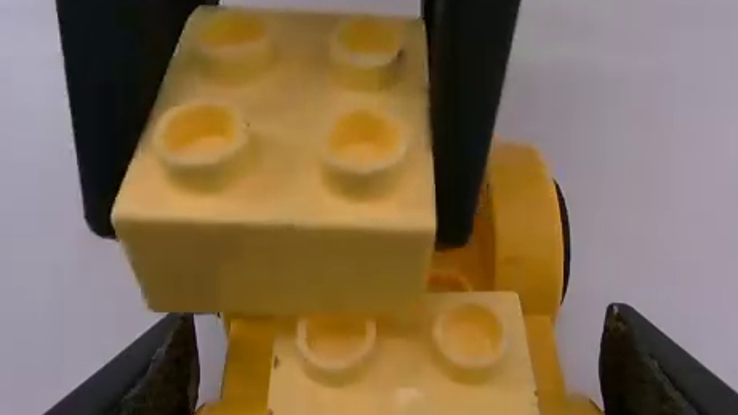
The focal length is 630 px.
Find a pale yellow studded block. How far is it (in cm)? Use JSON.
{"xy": [277, 188], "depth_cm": 6.4}
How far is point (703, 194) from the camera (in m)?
0.15
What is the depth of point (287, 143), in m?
0.07
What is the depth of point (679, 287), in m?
0.13
